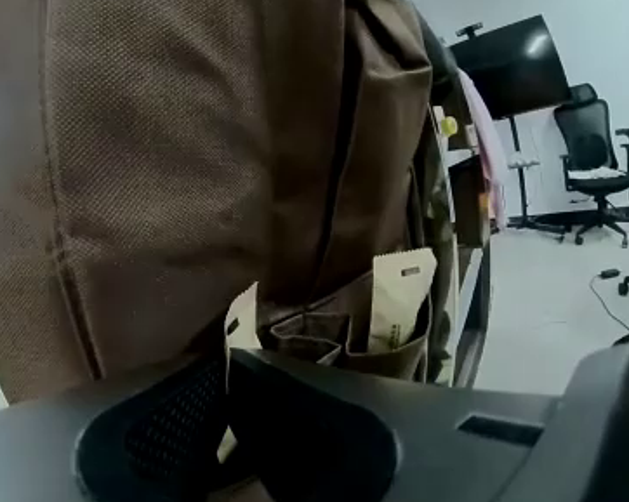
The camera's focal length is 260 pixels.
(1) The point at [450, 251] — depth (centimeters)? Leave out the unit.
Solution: 23.4
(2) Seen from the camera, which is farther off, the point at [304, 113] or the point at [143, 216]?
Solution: point at [304, 113]
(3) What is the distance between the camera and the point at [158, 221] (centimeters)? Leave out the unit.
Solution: 6.8
